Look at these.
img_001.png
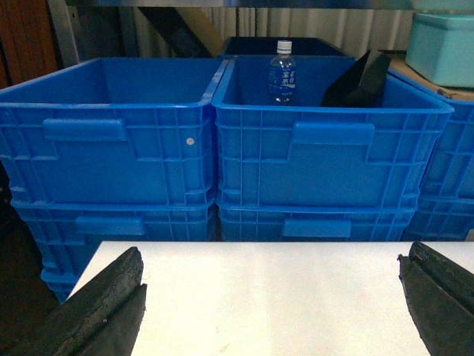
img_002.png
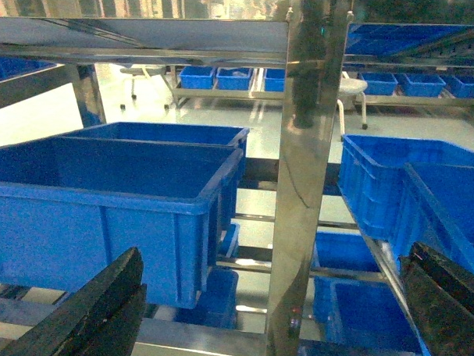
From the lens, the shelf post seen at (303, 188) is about 0.26 meters away.
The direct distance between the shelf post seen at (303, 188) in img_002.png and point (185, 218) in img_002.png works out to 0.19 meters.
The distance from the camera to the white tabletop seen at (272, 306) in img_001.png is 0.38 meters.
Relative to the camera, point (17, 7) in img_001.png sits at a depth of 0.72 meters.
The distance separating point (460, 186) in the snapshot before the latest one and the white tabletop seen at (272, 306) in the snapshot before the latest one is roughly 0.36 meters.
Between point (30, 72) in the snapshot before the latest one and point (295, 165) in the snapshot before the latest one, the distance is 0.71 meters.
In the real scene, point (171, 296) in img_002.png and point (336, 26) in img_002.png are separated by 0.39 meters, point to point.
